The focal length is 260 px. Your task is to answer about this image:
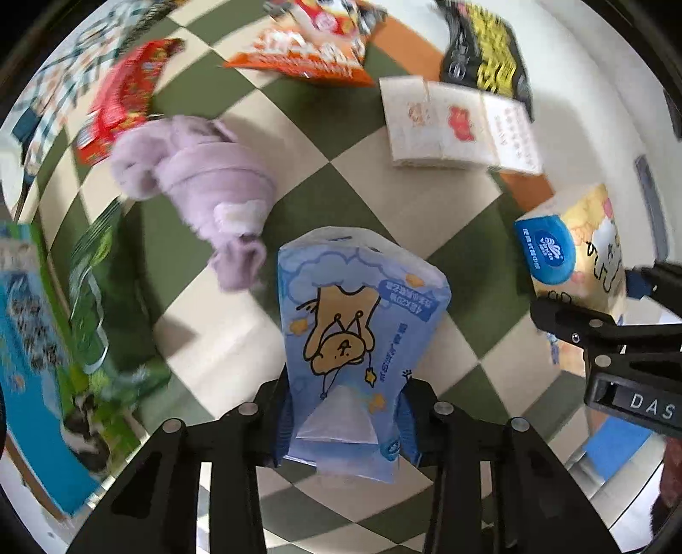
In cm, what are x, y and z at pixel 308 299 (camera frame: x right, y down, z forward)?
(-1.0, 0.7, 7.9)

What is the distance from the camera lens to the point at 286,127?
117 millimetres

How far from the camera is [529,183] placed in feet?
0.409

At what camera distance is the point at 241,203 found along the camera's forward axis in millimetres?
83

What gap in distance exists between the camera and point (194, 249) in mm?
121

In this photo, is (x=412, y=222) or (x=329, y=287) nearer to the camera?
(x=329, y=287)

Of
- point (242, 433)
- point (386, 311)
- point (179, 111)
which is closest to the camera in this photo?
point (242, 433)

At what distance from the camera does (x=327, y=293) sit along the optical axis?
80mm

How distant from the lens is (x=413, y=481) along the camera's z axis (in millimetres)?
135

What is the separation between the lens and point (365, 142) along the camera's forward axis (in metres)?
0.118

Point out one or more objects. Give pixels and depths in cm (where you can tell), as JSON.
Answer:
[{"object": "crumpled lilac cloth", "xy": [201, 179], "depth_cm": 8.1}, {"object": "red packet", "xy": [124, 94]}, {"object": "blue tissue pack", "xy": [357, 341], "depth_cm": 8.2}, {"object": "orange snack bag", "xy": [312, 51]}, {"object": "checkered cloth", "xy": [453, 222], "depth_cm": 12.2}]

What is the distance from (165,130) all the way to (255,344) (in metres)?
0.111

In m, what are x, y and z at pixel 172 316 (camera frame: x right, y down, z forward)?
(-0.095, 0.021, 0.124)

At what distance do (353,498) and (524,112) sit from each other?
0.288m

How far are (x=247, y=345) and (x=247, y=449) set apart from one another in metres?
0.072

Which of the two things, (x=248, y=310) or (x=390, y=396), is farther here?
(x=248, y=310)

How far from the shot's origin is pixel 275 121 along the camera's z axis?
11.6cm

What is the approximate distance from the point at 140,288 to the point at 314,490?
0.567 ft
